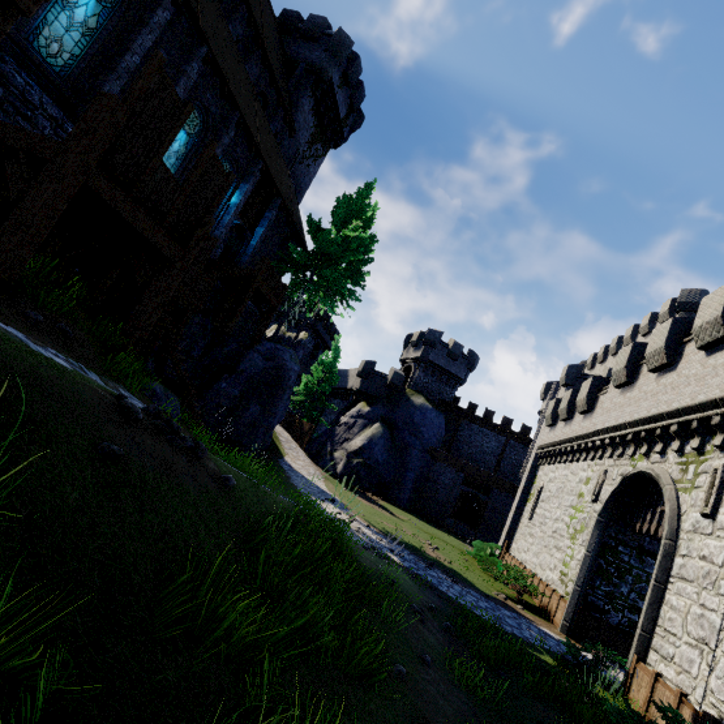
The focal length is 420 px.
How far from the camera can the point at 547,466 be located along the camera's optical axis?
89.8 feet

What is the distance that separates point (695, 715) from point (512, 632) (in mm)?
4535

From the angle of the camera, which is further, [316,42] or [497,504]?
[497,504]

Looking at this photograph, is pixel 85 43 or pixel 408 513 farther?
pixel 408 513

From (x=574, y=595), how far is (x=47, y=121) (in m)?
23.5

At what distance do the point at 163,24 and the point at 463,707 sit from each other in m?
19.6

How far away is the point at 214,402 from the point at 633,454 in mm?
18607

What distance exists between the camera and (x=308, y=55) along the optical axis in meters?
28.8

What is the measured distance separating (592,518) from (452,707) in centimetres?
1445

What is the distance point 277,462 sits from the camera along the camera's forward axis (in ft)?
85.9

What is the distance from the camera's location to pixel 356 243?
26.6 m

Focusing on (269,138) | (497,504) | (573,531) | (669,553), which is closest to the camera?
(669,553)

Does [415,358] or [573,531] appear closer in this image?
[573,531]

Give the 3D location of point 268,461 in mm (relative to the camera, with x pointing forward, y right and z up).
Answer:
(24908, -5625, -5919)

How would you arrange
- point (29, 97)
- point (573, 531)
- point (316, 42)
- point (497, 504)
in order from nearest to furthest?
point (29, 97), point (573, 531), point (316, 42), point (497, 504)

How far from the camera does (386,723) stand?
446 cm

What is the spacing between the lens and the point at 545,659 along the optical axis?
1149cm

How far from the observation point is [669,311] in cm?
3244

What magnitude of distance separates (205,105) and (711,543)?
72.9 ft

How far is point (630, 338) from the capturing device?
1502 inches

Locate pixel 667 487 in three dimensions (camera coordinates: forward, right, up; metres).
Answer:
(13.10, 9.43, -3.87)

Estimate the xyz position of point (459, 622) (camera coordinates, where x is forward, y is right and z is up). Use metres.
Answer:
(9.95, 2.30, -6.16)

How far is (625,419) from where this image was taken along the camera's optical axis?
17.3m
